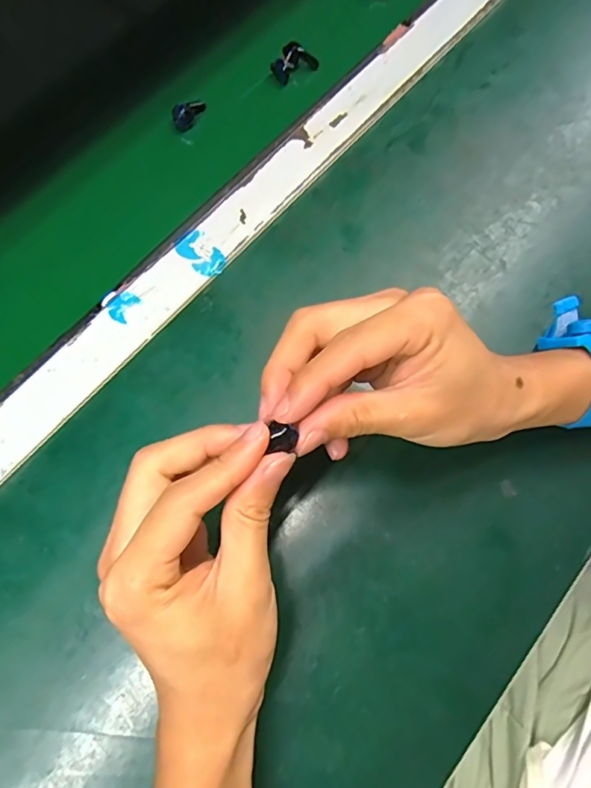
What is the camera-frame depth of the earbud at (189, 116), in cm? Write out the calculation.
Edges: (172, 109), (205, 109)
Actual span across the line of sight ≈ 2.6 cm
Apparent span = 205 − 172 = 33 px
Focal length ≈ 510 px
Distance from the camera = focal length × actual span / apparent span = 510 × 2.6 / 33 = 40.2 cm
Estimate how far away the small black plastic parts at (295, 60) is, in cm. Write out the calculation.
Edges: (277, 82), (314, 56)
Actual span across the line of sight ≈ 3.7 cm
Apparent span = √((314 − 277)² + (82 − 56)²) = 45 px
Distance from the camera = focal length × actual span / apparent span = 510 × 3.7 / 45 = 41.9 cm
